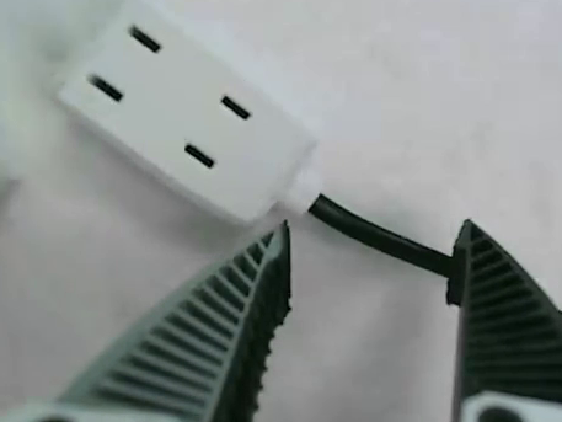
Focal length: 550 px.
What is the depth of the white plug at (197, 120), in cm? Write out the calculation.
Actual size ≈ 5.7 cm
Edges: (98, 44), (308, 205)
Size in pixels = √((308 − 98)² + (205 − 44)²) = 265 px
Depth = focal length × actual size ÷ size in pixels = 550 × 5.7 ÷ 265 = 11.8 cm
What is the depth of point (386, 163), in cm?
13.9
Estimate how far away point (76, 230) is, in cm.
13.2
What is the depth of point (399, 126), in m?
0.14
